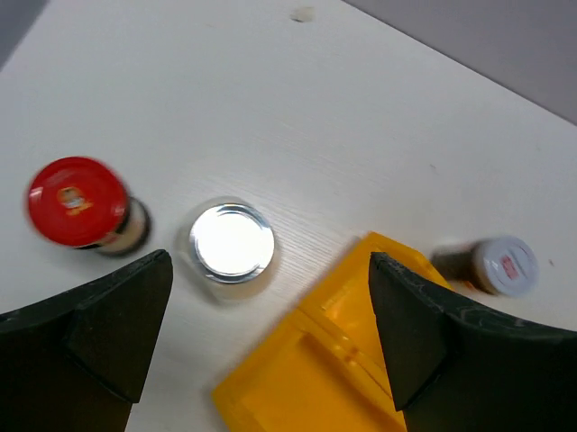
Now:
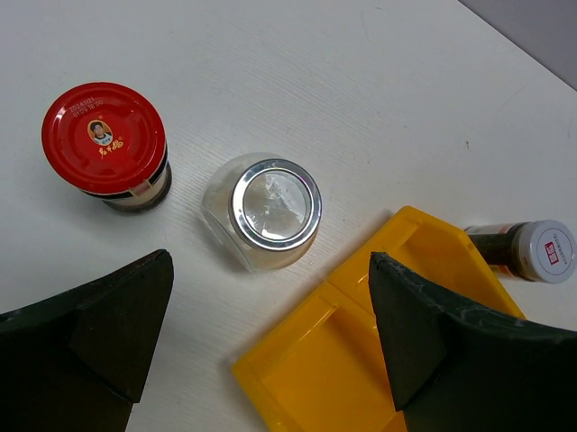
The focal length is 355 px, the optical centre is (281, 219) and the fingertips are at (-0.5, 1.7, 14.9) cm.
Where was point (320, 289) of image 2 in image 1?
[292, 315]
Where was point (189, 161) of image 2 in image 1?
[167, 209]
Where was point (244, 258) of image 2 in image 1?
[215, 291]
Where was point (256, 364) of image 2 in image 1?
[236, 388]
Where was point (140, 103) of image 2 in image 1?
[99, 171]
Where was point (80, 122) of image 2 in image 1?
[56, 190]
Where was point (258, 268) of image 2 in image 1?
[229, 299]
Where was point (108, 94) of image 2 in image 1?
[76, 166]
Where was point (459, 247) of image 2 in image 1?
[419, 267]
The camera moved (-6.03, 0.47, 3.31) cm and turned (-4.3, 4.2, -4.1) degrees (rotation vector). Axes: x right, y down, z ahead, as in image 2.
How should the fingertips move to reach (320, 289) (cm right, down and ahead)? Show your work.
In image 1: (292, 315)
Lens distortion: small
With the camera's turn undone = (292, 315) rotated by (4.3, -4.2, 4.1) degrees = (260, 287)
Disparity in x = 260 - 320 = -60 px
Pixels from centre = 260 - 281 = -21 px
Depth = (focal length * move right - pixels from centre * move ahead) / disparity = (355 * (-6.03) - (-21) * 3.31) / (-60) = (-2140.65 - (-69.51)) / (-60) = -2071.14 / (-60) = 34.5 cm
Right of the camera = (x - centre x) * depth / focal length = (320 - 281) * 34.5 / 355 = 3.8 cm
Down from the camera = (y - centre y) * depth / focal length = (289 - 219) * 34.5 / 355 = 6.8 cm
Offset = (right, down, depth) - fingertips = (3.8, 6.8, 34.5) - (-0.5, 1.7, 14.9) = (4.3, 5.1, 19.6) cm
Is that point where the fingertips would close? no
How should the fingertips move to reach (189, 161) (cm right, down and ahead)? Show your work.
In image 1: (167, 209)
Lens distortion: small
With the camera's turn undone = (167, 209) rotated by (4.3, -4.2, 4.1) degrees = (139, 172)
Disparity in x = 139 - 189 = -50 px
Pixels from centre = 139 - 281 = -142 px
Depth = (focal length * move right - pixels from centre * move ahead) / disparity = (355 * (-6.03) - (-142) * 3.31) / (-50) = (-2140.65 - (-470.02)) / (-50) = -1670.63 / (-50) = 33.4 cm
Right of the camera = (x - centre x) * depth / focal length = (189 - 281) * 33.4 / 355 = -8.7 cm
Down from the camera = (y - centre y) * depth / focal length = (161 - 219) * 33.4 / 355 = -5.5 cm
Offset = (right, down, depth) - fingertips = (-8.7, -5.5, 33.4) - (-0.5, 1.7, 14.9) = (-8.2, -7.2, 18.5) cm
Is that point where the fingertips would close? no
